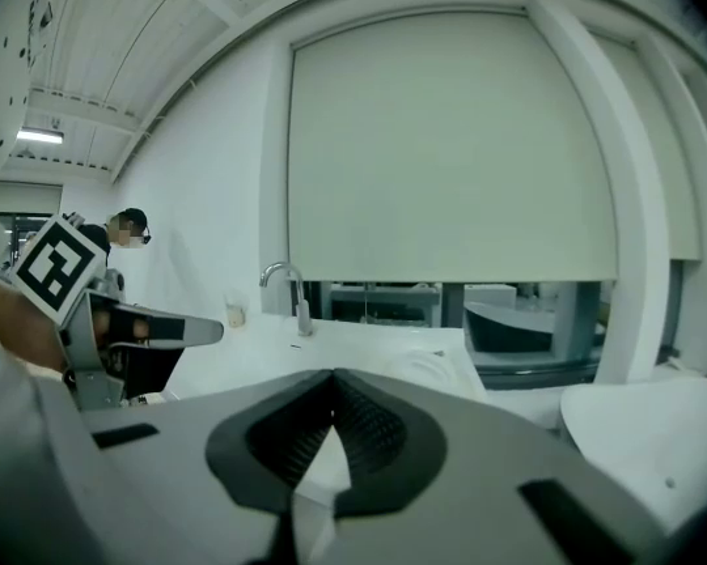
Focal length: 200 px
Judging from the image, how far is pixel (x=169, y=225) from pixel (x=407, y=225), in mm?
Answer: 1563 millimeters.
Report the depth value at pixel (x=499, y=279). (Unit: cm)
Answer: 66.5 centimeters.
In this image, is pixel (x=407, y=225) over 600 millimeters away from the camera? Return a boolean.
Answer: True
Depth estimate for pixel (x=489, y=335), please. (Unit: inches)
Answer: 48.8 inches.
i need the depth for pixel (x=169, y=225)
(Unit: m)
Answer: 1.047 meters.
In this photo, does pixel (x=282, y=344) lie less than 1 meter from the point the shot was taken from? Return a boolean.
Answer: True
